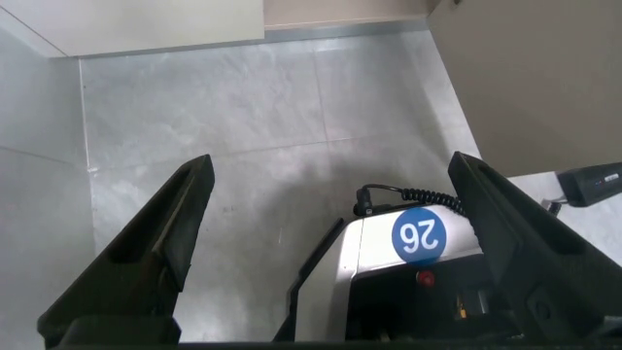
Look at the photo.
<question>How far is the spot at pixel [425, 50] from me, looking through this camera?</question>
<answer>34 inches</answer>
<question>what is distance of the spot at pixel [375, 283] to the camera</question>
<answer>21 inches</answer>
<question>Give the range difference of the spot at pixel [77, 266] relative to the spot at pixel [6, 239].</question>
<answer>6 inches</answer>
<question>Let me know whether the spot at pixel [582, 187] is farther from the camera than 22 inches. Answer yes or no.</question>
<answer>Yes</answer>
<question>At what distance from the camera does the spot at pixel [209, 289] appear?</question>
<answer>28 inches</answer>
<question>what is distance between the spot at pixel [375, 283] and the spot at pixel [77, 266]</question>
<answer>23 inches</answer>
